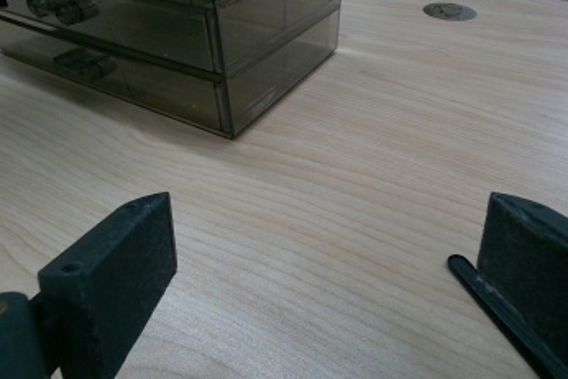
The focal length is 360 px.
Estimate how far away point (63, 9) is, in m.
0.196
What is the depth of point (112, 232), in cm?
7.0
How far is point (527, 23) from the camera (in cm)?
31.9
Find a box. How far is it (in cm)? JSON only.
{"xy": [201, 51], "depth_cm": 16.9}
